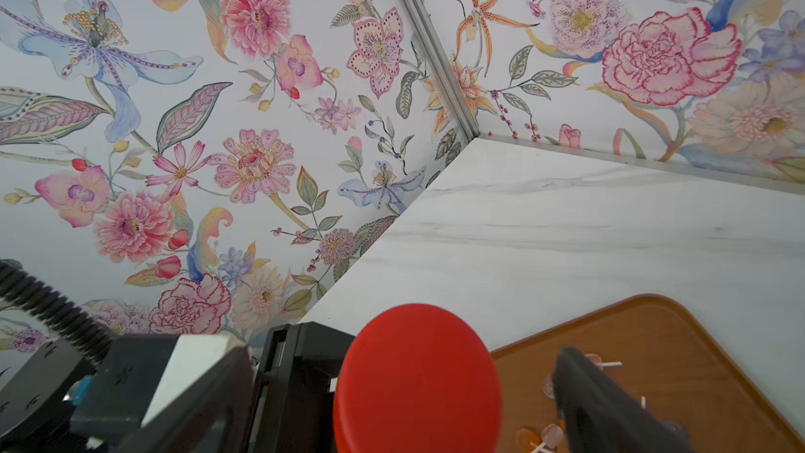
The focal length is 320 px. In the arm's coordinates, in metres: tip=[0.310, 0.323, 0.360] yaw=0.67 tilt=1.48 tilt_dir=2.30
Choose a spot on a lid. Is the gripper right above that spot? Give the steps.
Lid: at (417, 390)
Spot straight below the gripper: (450, 420)
Gap right in the picture ~ -0.010 m
Gap up in the picture ~ 0.009 m
Picture right, in the arm's axes = (cos(yaw), sin(yaw)) = (cos(0.67), sin(0.67)) = (0.784, 0.621)
Picture up, in the arm's axes = (-sin(yaw), cos(yaw)) = (-0.621, 0.784)
Move = gap right * picture right + gap up * picture up = -0.010 * (0.784, 0.621) + 0.009 * (-0.621, 0.784) = (-0.013, 0.001) m
Goal = tip + move = (0.310, 0.323) + (-0.013, 0.001) = (0.297, 0.324) m
Length of the move = sqrt((-0.013)**2 + 0.001**2) = 0.013 m
Lined up (within 0.02 m)? 0.013 < 0.02, so yes
